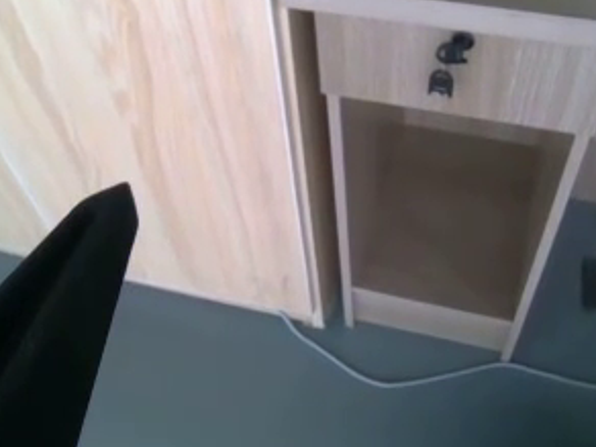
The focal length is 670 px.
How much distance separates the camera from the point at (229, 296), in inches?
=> 41
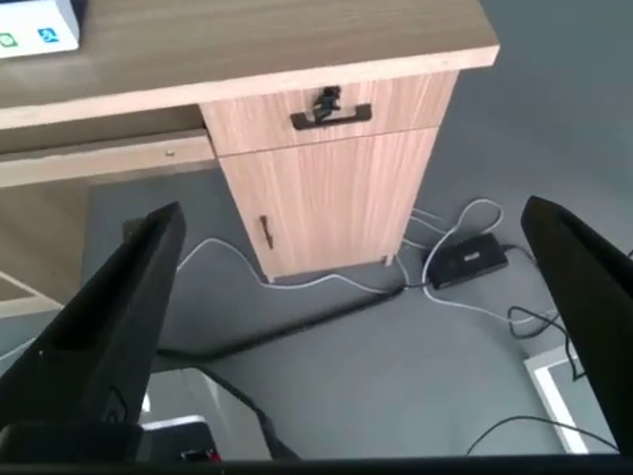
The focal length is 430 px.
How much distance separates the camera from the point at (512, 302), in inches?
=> 45
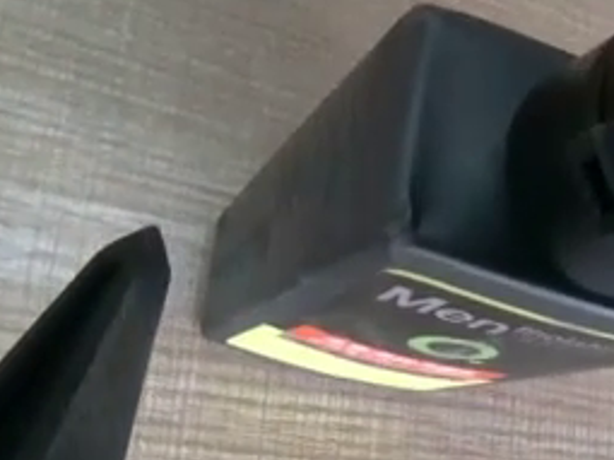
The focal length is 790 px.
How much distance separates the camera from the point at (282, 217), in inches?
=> 6
